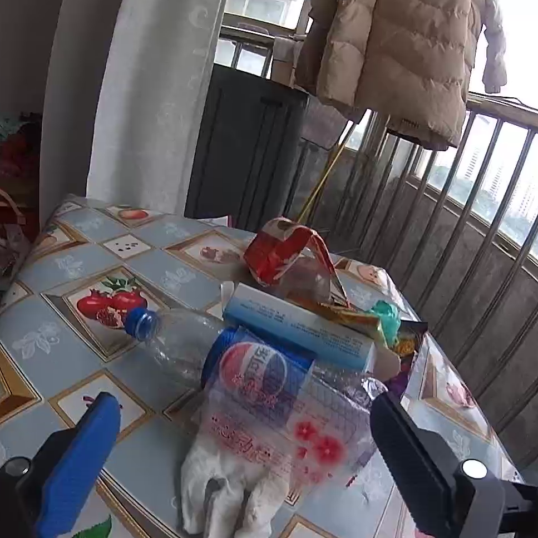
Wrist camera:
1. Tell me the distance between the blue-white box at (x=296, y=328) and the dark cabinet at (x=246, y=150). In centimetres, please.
Around 93.0 cm, point to point.
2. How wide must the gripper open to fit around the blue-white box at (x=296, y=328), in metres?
I'd put it at 0.034 m.
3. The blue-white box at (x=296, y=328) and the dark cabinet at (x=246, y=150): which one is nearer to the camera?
The blue-white box is nearer the lens.
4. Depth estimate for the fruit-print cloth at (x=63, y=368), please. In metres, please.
The depth is 0.286 m.
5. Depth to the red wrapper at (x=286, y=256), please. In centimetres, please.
42.2 cm.
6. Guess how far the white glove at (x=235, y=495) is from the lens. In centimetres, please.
It's 21.8 cm away.
